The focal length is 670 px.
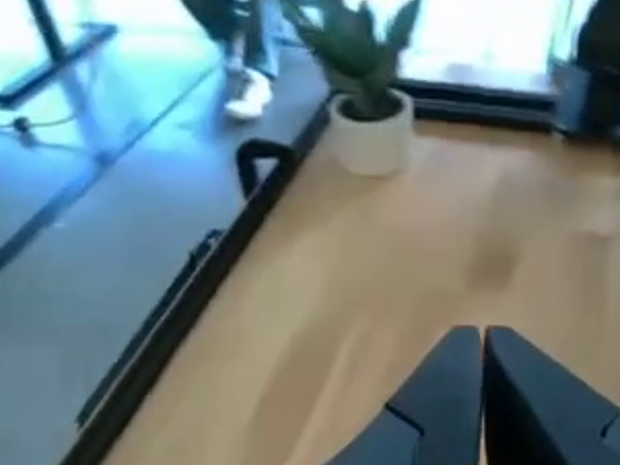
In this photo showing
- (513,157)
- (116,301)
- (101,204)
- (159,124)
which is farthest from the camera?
(159,124)

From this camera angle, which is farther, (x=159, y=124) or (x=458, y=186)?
(x=159, y=124)

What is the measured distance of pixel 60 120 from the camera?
2.807 metres

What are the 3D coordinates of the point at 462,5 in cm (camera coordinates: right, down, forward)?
(70.7, -105.2, 301.8)

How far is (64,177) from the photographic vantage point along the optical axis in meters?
2.483

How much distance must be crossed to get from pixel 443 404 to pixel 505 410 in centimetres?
1.3

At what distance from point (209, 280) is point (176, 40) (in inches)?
110.74

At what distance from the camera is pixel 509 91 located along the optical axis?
911 millimetres

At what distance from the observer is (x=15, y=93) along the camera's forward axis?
2955 mm

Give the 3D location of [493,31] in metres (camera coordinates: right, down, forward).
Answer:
(0.804, -0.880, 2.837)

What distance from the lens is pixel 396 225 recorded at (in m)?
0.750

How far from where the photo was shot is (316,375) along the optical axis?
0.606 meters

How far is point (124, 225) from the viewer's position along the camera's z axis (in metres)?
2.216

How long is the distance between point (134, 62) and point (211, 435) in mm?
2813

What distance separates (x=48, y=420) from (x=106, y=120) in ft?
4.721

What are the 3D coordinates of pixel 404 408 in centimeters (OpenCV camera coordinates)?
(1.1, 2.0, 7.4)

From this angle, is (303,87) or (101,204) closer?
(101,204)

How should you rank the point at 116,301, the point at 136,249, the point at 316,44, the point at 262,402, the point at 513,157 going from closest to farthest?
the point at 262,402 → the point at 316,44 → the point at 513,157 → the point at 116,301 → the point at 136,249

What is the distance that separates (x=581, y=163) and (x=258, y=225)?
403 millimetres

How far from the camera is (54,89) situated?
3019 millimetres

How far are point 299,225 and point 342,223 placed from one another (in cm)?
4.9

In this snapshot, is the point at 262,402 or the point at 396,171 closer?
the point at 262,402

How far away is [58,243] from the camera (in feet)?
7.163
